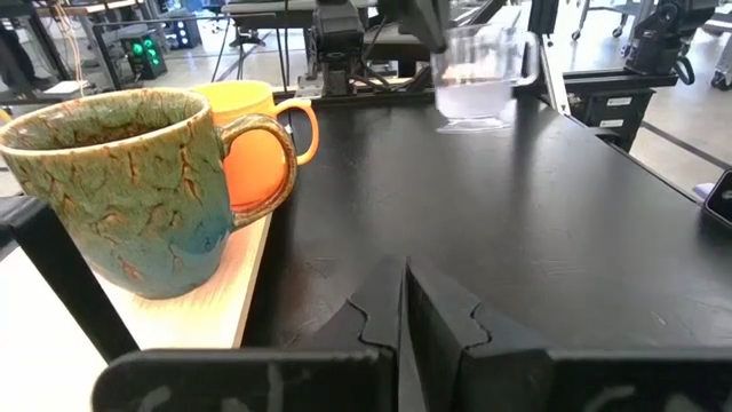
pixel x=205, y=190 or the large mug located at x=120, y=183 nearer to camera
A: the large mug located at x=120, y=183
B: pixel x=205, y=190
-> A: the large mug located at x=120, y=183
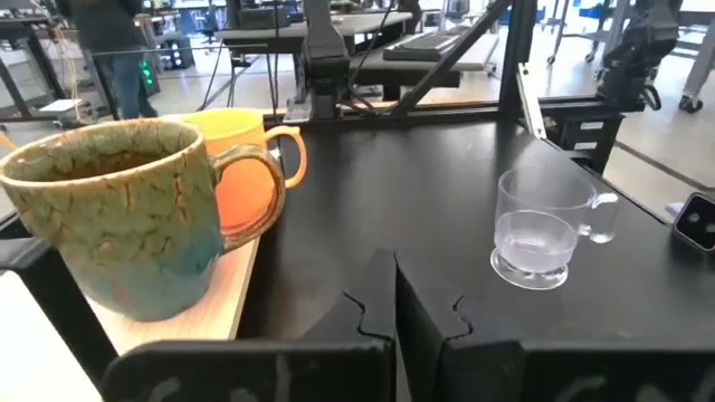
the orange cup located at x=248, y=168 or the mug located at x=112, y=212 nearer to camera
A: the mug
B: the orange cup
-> A: the mug
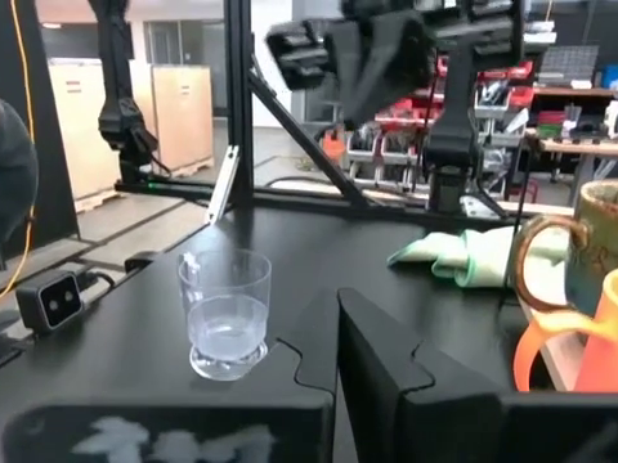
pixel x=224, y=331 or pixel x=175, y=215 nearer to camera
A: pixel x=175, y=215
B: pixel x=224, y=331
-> B: pixel x=224, y=331
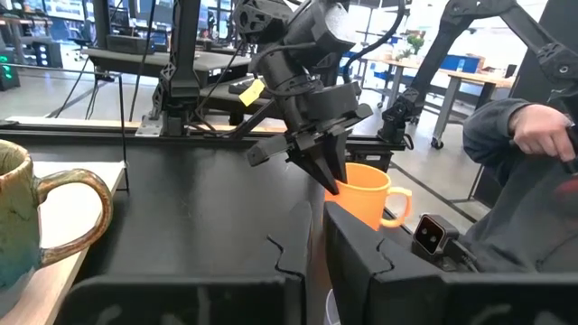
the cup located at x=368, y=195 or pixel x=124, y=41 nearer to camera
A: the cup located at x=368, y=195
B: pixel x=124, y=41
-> A: the cup located at x=368, y=195
